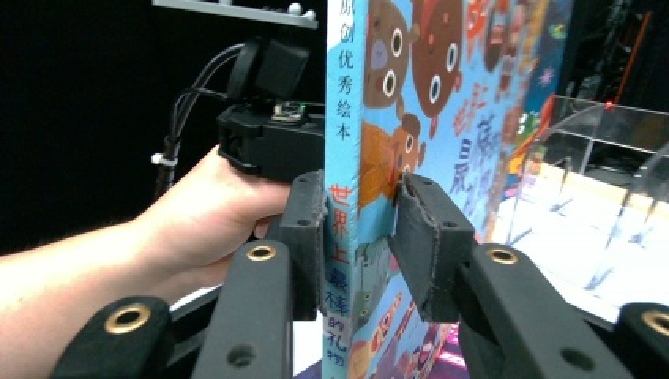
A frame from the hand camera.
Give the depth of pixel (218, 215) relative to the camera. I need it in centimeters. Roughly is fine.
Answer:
about 21 centimeters
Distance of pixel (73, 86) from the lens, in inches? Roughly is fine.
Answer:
about 31 inches
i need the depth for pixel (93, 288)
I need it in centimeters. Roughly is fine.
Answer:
about 23 centimeters
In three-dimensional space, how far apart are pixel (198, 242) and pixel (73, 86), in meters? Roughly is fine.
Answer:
about 0.81 meters
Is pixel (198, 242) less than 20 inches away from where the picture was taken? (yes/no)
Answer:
yes
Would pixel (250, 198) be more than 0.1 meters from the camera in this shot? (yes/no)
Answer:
yes
